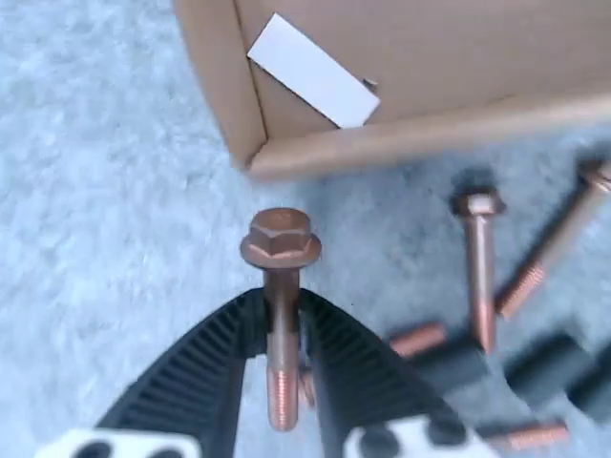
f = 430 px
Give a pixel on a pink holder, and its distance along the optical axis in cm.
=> I can't answer that: there isn't a pink holder in the photo.
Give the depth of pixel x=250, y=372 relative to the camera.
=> Its depth is about 20.1 centimetres.
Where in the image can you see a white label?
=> x=314, y=72
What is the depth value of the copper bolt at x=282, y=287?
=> Depth: 12.1 centimetres.
